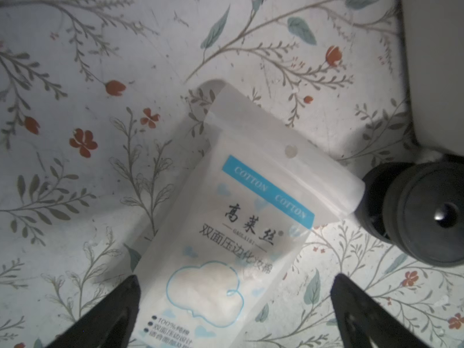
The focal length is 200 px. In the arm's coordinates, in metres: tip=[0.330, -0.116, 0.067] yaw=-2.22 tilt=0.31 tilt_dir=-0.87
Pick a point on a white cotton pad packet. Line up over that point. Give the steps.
White cotton pad packet: at (265, 187)
Going straight down, the gripper lands at: (231, 262)
Offset right in the picture ≈ 0.020 m
Offset up in the picture ≈ 0.039 m
Picture right, in the arm's axes = (cos(yaw), sin(yaw)) = (cos(-2.22), sin(-2.22)) = (-0.605, -0.797)
Picture up, in the arm's axes = (-sin(yaw), cos(yaw)) = (0.797, -0.605)
Move = offset right · picture right + offset up · picture up = 0.020 · (-0.605, -0.797) + 0.039 · (0.797, -0.605) = (0.019, -0.040) m
New position = tip + move = (0.330, -0.116) + (0.019, -0.040) = (0.349, -0.156) m
Distance to move = √(0.019² + (-0.040)²) = 0.044 m
Lined up to begin with (within 0.02 m)? 0.044 ≥ 0.02, so no
